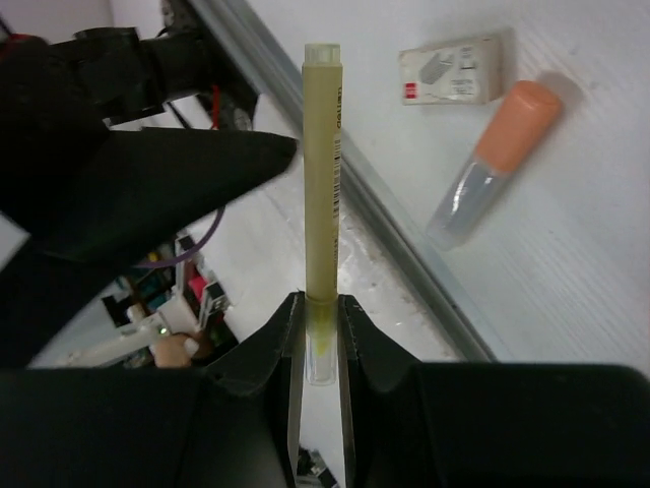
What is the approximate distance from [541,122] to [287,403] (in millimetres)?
173

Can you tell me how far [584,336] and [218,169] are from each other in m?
0.22

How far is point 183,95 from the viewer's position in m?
0.42

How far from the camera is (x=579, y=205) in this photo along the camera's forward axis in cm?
19.6

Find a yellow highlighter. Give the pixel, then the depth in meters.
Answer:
(323, 174), 0.119 meters

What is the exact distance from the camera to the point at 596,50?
0.541 ft

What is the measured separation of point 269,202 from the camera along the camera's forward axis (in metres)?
0.47

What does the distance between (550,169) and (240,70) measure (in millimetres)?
303

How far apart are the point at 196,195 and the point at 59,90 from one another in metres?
0.06

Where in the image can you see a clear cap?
(466, 203)

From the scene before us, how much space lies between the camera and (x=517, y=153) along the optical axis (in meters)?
0.20

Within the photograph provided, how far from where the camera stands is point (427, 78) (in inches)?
8.51

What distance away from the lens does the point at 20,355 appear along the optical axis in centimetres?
11.6

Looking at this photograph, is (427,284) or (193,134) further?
(427,284)

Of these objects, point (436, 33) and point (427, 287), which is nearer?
point (436, 33)

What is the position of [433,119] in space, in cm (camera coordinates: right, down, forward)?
(6.8, -7.5, 24.3)

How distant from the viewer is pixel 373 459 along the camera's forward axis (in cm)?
6.1

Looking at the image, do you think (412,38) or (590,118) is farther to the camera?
(412,38)

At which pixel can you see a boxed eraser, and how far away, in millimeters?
(452, 70), 203 millimeters

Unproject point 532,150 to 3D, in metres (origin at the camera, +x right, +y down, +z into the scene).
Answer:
(0.108, -0.047, 0.203)
